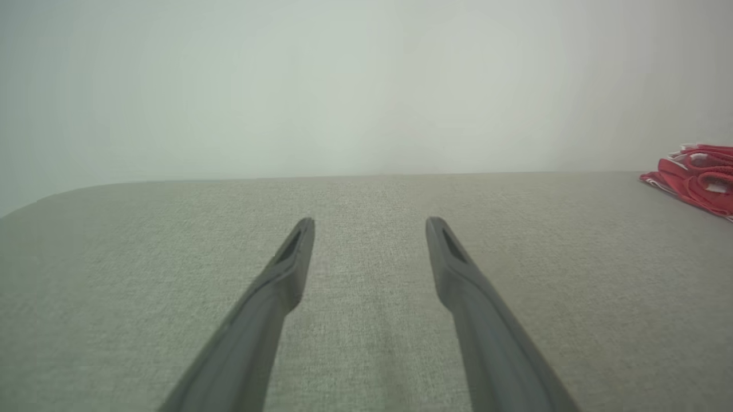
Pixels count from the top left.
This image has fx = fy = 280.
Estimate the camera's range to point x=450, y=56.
47.1 centimetres.
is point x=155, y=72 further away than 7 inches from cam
Yes.
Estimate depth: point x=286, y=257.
9.0 centimetres.
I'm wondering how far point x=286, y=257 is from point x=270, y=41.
46.1 centimetres.
